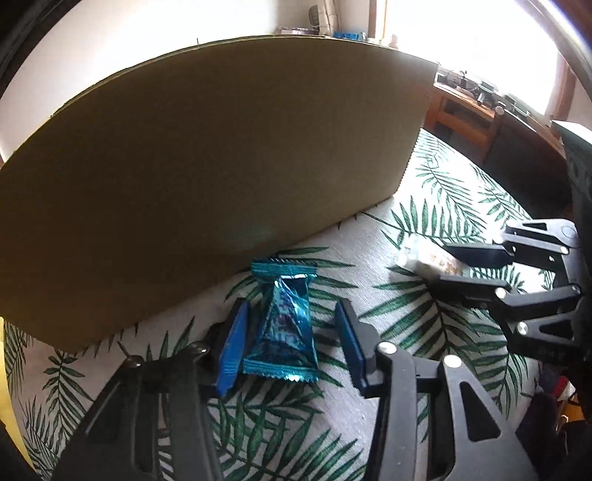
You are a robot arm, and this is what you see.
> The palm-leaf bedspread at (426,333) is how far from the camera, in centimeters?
Approx. 11.6 centimeters
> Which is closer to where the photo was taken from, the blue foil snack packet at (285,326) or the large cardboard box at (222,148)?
The large cardboard box
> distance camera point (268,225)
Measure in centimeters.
Approx. 12.0 centimeters
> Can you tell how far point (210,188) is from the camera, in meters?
Approx. 0.080 meters
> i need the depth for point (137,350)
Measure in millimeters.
Approx. 104 millimeters
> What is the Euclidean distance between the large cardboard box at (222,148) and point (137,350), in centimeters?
Approx. 12.6 centimeters
